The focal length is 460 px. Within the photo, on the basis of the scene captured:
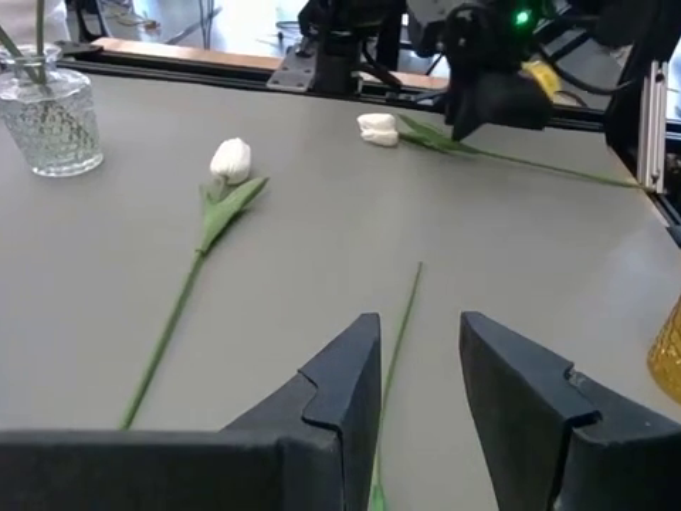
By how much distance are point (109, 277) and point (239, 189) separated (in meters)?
0.122

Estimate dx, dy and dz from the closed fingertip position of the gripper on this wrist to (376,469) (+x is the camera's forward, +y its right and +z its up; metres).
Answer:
(0.121, 0.000, -0.087)

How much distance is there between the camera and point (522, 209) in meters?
0.420

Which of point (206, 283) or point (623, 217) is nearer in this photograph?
point (206, 283)

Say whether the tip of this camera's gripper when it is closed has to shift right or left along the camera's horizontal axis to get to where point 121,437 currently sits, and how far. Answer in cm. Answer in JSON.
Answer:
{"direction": "left", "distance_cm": 3.5}

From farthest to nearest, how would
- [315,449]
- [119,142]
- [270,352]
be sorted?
1. [119,142]
2. [270,352]
3. [315,449]

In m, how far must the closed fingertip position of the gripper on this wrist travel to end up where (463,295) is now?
0.233

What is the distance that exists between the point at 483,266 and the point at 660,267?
157 mm

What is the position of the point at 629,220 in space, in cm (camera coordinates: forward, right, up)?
(41.6, 27.5, 3.3)

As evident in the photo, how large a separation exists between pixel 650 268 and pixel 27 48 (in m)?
0.540

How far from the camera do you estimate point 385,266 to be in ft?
1.151

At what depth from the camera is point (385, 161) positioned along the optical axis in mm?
471

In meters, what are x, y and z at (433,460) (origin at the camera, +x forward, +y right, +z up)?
(0.235, 0.049, -0.107)

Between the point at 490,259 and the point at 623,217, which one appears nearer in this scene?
the point at 490,259

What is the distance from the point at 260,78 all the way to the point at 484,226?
1.217ft

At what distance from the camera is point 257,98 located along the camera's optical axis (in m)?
0.570

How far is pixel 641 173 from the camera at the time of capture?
48.3 centimetres

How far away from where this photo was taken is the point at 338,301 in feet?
1.049

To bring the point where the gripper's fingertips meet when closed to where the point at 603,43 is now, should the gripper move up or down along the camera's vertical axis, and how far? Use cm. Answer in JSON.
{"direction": "up", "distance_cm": 17.9}

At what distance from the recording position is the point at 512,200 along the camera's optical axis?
0.429 meters

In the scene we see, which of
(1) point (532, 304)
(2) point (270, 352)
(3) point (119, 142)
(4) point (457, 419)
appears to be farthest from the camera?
(3) point (119, 142)

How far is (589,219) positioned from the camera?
0.414 metres

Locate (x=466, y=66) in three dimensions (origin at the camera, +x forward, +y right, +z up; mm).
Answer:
(392, 109, 165)

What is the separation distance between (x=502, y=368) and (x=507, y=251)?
317 mm

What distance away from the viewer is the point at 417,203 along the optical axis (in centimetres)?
41.8

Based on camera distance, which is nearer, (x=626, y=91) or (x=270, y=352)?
(x=270, y=352)

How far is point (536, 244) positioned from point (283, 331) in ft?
0.748
